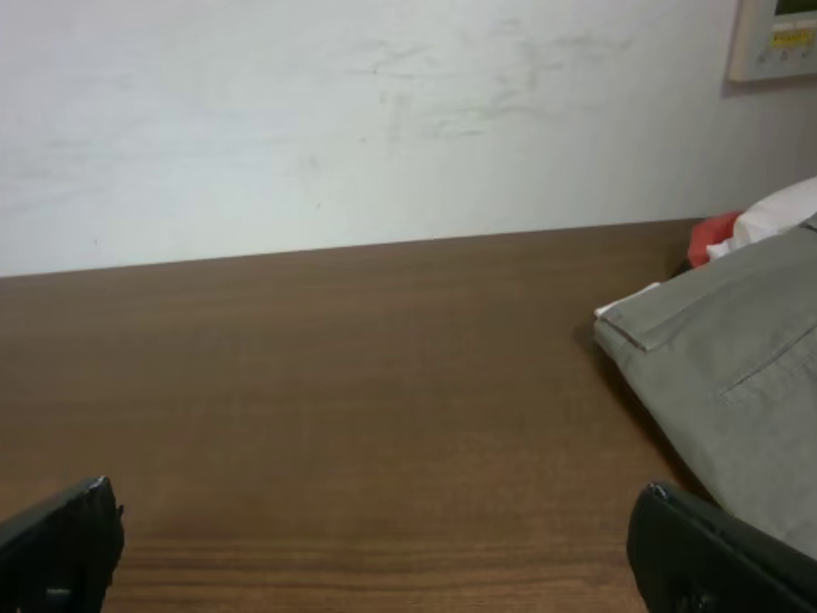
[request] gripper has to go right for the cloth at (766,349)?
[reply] Yes.
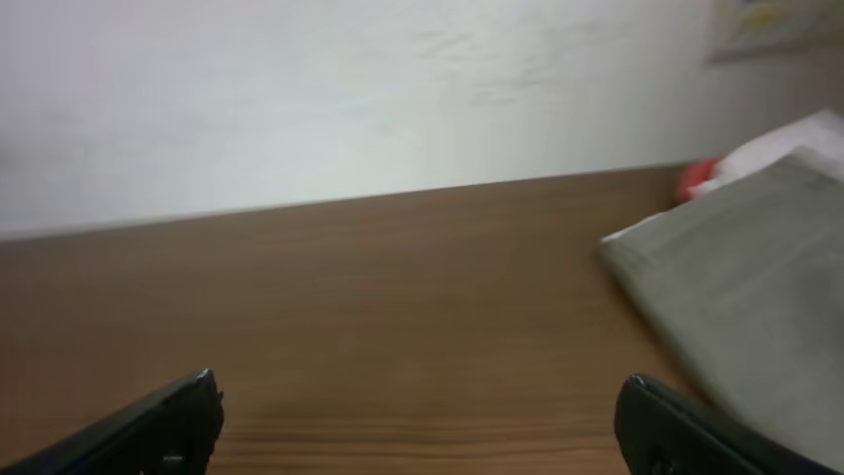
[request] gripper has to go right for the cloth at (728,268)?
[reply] Yes.
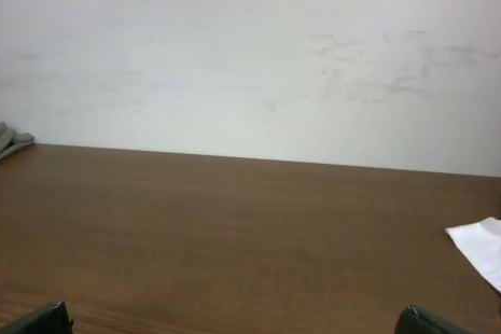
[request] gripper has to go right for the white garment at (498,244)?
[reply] Yes.
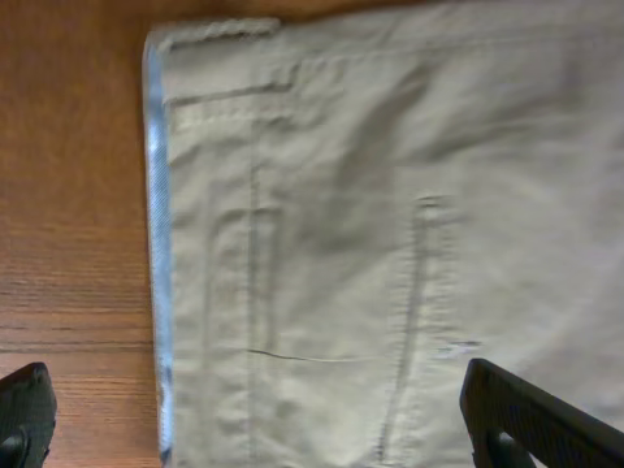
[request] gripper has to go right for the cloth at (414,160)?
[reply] Yes.
